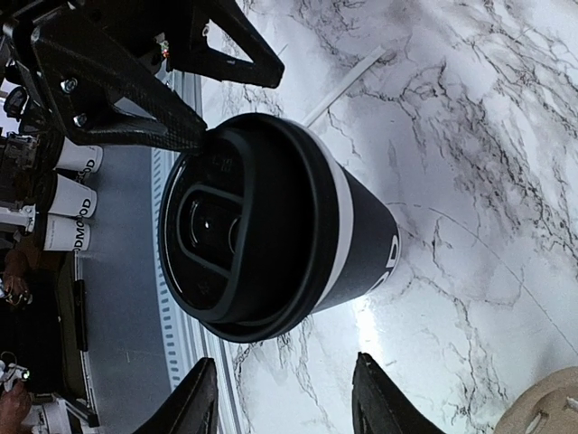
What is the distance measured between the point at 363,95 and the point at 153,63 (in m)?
0.151

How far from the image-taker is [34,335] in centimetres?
70.0

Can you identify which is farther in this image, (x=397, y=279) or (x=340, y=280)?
(x=397, y=279)

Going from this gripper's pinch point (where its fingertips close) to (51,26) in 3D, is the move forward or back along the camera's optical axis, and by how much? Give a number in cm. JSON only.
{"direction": "back", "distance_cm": 1.8}

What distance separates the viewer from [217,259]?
102 mm

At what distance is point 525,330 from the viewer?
129 mm

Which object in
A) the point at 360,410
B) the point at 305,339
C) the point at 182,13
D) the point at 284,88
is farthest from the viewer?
the point at 284,88

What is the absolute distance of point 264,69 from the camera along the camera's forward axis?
0.136 m

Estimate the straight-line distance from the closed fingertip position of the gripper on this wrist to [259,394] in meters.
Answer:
0.177

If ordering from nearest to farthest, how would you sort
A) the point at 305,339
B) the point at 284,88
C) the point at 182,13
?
1. the point at 182,13
2. the point at 305,339
3. the point at 284,88

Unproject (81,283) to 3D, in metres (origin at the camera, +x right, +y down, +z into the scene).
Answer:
(-0.443, 0.151, 0.582)

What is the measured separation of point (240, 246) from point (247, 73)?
0.325 feet

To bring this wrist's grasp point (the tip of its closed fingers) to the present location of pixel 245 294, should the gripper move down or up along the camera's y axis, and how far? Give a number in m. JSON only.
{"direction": "up", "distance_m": 0.029}

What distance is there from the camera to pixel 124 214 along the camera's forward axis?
0.465 m

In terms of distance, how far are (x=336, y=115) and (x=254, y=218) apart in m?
0.177

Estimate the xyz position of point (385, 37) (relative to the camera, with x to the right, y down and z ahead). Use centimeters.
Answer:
(8.4, -14.3, 21.4)

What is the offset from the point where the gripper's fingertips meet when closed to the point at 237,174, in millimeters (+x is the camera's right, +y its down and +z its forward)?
(-15, -65, 4)

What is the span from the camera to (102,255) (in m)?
0.515

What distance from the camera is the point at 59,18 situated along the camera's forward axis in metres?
0.077

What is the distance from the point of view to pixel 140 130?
0.114 metres

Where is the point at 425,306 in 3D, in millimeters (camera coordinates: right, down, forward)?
(88, 56, 170)

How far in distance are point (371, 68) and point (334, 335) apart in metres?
0.202

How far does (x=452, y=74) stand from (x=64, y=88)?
0.736ft

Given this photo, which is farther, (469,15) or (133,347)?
(133,347)

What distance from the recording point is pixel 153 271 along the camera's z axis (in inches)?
14.82

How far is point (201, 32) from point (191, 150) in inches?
3.28

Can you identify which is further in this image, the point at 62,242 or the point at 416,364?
the point at 62,242
